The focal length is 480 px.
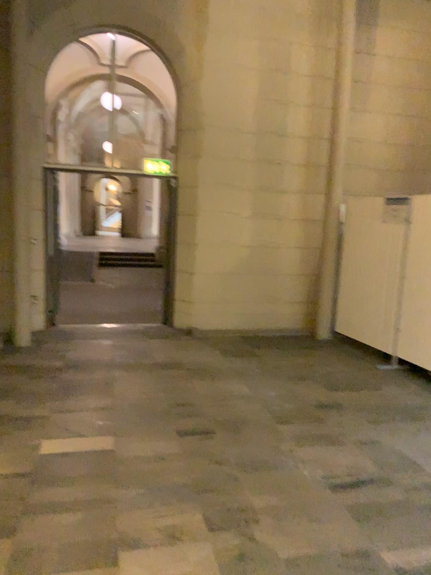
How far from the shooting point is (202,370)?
195 inches

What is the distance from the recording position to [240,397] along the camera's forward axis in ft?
14.1

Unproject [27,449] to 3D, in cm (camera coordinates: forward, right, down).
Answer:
(320, -126, 113)

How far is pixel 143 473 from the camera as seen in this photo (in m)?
2.96

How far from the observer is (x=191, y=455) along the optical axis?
127 inches

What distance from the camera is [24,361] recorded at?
4945 mm

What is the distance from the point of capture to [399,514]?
268 centimetres

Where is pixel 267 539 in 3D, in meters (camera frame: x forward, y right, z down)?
(2.41, 0.27, 1.31)

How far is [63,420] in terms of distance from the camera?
3670 millimetres

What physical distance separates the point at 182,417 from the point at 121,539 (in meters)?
1.48

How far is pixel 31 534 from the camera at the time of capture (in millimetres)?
2367

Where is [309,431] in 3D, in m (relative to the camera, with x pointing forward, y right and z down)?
(3.69, 0.74, 1.16)

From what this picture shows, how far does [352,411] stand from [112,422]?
2.03 meters

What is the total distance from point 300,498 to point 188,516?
0.68 metres

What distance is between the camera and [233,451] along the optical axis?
130 inches
